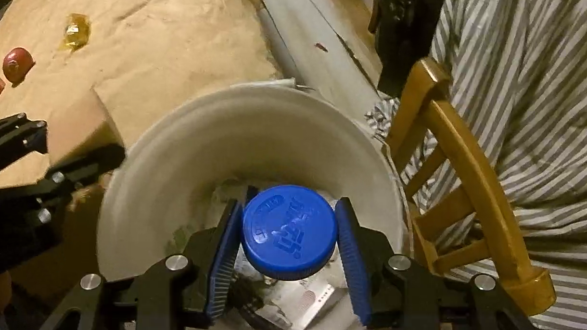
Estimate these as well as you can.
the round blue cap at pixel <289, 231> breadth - 0.03 metres
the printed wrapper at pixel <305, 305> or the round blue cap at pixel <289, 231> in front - the round blue cap
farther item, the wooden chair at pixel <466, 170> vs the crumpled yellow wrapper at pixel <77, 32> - the crumpled yellow wrapper
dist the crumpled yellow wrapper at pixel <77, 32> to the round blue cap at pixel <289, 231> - 0.56 metres
